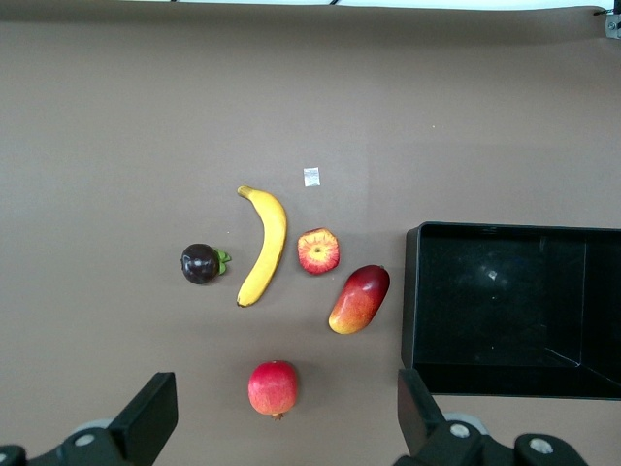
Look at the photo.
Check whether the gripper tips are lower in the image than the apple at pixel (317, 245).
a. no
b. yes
b. yes
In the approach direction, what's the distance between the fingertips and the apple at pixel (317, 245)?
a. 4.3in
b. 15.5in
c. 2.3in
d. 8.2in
b. 15.5in
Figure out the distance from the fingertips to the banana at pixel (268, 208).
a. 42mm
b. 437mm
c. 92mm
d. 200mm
b. 437mm
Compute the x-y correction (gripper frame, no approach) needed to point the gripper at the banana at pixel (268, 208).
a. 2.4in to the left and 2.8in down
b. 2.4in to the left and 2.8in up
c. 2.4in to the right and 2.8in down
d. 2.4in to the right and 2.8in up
b. 2.4in to the left and 2.8in up
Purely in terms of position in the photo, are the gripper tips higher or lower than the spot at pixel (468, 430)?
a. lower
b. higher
b. higher
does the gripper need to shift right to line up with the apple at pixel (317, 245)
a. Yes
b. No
a. Yes
